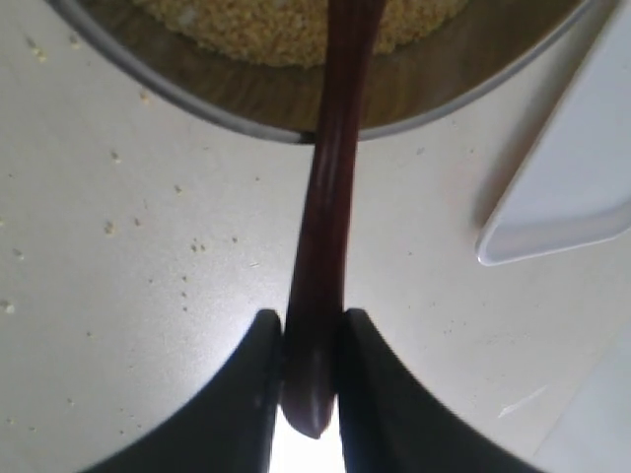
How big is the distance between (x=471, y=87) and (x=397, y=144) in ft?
0.298

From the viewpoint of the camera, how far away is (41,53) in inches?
4.99

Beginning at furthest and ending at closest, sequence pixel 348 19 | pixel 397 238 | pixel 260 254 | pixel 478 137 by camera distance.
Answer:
pixel 397 238 → pixel 478 137 → pixel 260 254 → pixel 348 19

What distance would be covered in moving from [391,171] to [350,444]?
5.87 inches

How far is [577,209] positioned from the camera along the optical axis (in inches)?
13.72

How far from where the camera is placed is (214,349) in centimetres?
24.8

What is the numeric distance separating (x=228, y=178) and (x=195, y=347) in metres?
0.101

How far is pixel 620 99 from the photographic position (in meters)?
0.278

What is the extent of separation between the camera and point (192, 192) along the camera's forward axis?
0.584ft

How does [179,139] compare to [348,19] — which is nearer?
[348,19]

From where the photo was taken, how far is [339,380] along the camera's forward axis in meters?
0.106

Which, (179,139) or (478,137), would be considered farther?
(478,137)

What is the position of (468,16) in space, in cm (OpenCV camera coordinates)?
(4.1, -5.2, 12.9)

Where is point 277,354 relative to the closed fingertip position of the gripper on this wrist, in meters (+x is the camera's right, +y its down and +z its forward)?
(-0.007, -0.005, -0.024)

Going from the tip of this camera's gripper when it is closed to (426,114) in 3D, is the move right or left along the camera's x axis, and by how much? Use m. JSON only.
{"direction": "right", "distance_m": 0.028}

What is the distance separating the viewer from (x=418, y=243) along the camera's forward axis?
279 millimetres

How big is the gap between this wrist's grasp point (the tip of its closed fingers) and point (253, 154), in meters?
0.084

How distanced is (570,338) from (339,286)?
1.875 ft

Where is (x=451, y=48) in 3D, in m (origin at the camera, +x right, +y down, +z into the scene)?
(0.036, -0.044, 0.128)

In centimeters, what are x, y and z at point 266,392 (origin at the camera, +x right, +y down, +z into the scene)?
(-0.8, 3.0, 8.2)

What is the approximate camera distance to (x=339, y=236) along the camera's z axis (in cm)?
10.5

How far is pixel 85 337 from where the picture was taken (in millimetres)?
199

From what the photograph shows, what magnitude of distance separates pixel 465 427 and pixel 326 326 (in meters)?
0.040

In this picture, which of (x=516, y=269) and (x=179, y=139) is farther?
(x=516, y=269)

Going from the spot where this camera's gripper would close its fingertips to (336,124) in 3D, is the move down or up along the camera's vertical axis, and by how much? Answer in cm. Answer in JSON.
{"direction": "up", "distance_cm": 5.1}

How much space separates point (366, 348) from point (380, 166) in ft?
0.440

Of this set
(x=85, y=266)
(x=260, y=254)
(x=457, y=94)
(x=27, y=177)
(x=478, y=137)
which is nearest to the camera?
(x=457, y=94)
